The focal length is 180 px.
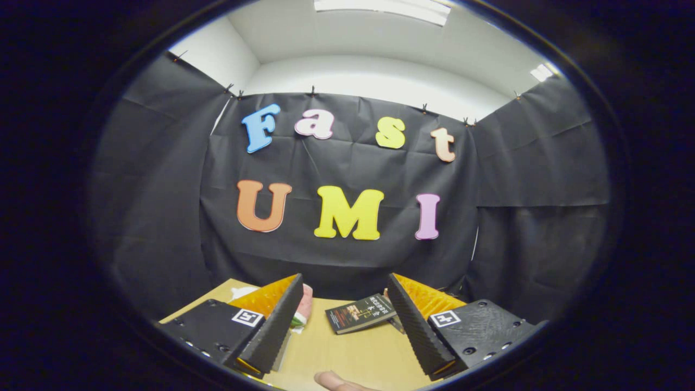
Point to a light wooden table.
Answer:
(347,353)

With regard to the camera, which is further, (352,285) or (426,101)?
(426,101)

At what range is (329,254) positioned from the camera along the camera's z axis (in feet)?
2.899

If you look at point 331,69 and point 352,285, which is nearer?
point 352,285

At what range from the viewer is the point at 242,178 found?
0.929 meters

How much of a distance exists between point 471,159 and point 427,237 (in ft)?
2.467

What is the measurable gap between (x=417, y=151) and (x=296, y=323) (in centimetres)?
124.3

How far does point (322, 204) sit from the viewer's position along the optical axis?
95.3 cm

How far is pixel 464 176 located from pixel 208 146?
183.0cm

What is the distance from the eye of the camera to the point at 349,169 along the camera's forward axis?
100.6cm

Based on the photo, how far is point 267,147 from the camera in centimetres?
98.1

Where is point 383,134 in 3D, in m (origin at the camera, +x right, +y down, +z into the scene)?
(0.202, -0.484, 1.081)

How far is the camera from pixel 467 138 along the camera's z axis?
43.00 inches

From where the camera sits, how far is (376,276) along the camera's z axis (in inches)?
34.65

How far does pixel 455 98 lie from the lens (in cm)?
118.7

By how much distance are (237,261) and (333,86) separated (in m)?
1.607

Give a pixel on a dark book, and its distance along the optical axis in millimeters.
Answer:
(361, 313), 539 millimeters

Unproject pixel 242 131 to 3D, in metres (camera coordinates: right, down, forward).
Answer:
(-0.784, -0.549, 0.982)
